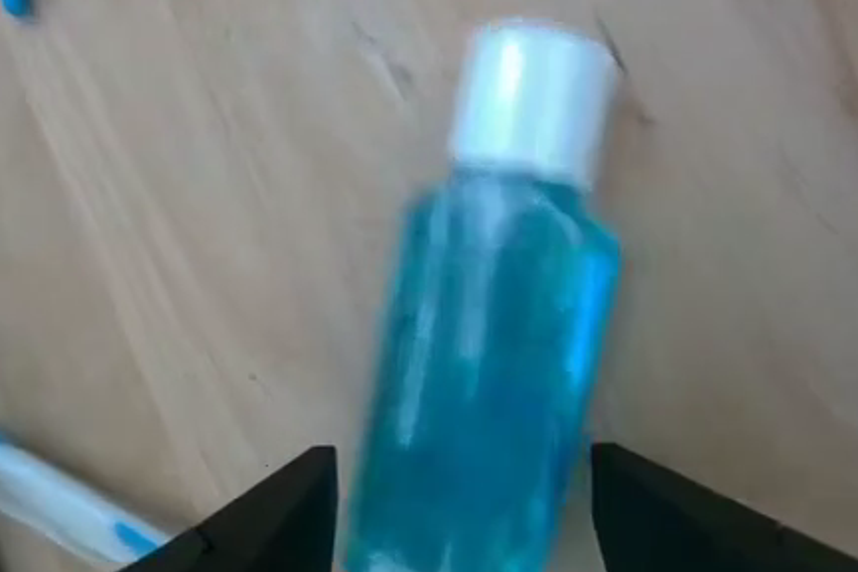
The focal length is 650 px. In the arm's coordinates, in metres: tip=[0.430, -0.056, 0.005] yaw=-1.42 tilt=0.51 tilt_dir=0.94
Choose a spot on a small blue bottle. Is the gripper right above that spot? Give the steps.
Small blue bottle: at (507, 271)
Where the gripper would land: (460, 465)
Error right in the image ≈ 0.011 m
Error up in the image ≈ 0.031 m
Image right, in the arm's axes = (cos(yaw), sin(yaw)) = (cos(-1.42), sin(-1.42)) = (0.150, -0.989)
Image up, in the arm's axes = (-sin(yaw), cos(yaw)) = (0.989, 0.150)
Move = error right · image right + error up · image up = 0.011 · (0.150, -0.989) + 0.031 · (0.989, 0.150) = (0.032, -0.006) m
Target = tip + move = (0.430, -0.056) + (0.032, -0.006) = (0.462, -0.062) m
Distance to move = √(0.032² + (-0.006)²) = 0.033 m
Lined up (within 0.02 m)? 0.033 ≥ 0.02, so no
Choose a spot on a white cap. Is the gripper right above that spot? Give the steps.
White cap: at (543, 72)
Where the gripper would land: (460, 465)
Error right in the image ≈ 0.017 m
Error up in the image ≈ 0.059 m
Image right, in the arm's axes = (cos(yaw), sin(yaw)) = (cos(-1.42), sin(-1.42)) = (0.150, -0.989)
Image up, in the arm's axes = (-sin(yaw), cos(yaw)) = (0.989, 0.150)
Move = error right · image right + error up · image up = 0.017 · (0.150, -0.989) + 0.059 · (0.989, 0.150) = (0.061, -0.008) m
Target = tip + move = (0.430, -0.056) + (0.061, -0.008) = (0.491, -0.064) m
Distance to move = √(0.061² + (-0.008)²) = 0.062 m
Lined up (within 0.02 m)? 0.062 ≥ 0.02, so no
